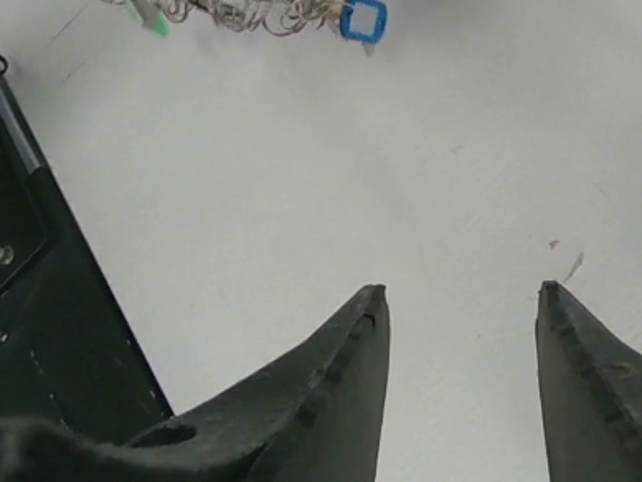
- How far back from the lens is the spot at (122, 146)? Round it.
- 52 cm.
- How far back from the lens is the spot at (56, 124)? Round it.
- 56 cm.
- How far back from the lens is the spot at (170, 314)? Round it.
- 47 cm.
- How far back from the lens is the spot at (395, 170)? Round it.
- 41 cm.
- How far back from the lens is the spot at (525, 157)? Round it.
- 37 cm.
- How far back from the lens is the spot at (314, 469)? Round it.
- 8 cm.
